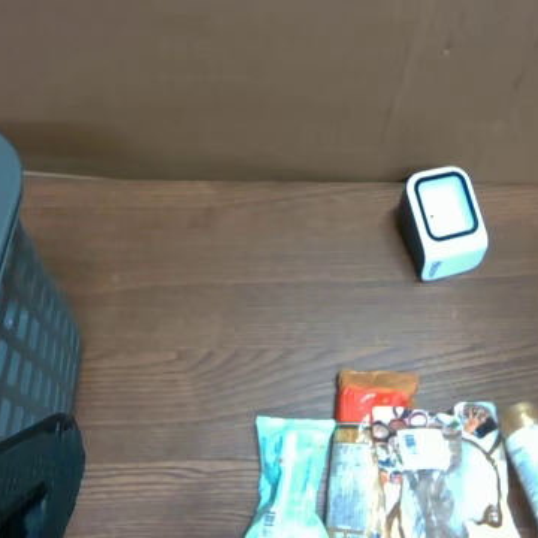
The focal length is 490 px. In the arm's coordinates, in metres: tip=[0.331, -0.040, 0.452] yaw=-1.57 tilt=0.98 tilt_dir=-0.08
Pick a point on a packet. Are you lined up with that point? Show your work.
Packet: pixel (292, 438)
Going straight down, the gripper lands at: (277, 525)
Error right in the image ≈ 0.009 m
Error up in the image ≈ 0.081 m
Image right, in the arm's axes = (cos(yaw), sin(yaw)) = (cos(-1.57), sin(-1.57)) = (0.001, -1.000)
Image up, in the arm's axes = (-sin(yaw), cos(yaw)) = (1.000, 0.001)
Move = error right × image right + error up × image up = 0.009 × (0.001, -1.000) + 0.081 × (1.000, 0.001) = (0.081, -0.009) m
Goal = tip + move = (0.331, -0.040) + (0.081, -0.009) = (0.412, -0.049) m
Distance to move = √(0.081² + (-0.009)²) = 0.081 m
Lined up (within 0.02 m)? 0.081 ≥ 0.02, so no
